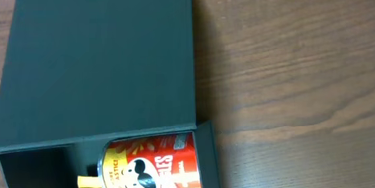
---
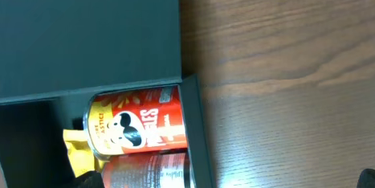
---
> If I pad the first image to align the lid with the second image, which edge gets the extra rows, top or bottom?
bottom
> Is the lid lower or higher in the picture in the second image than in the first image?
higher
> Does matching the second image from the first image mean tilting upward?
no
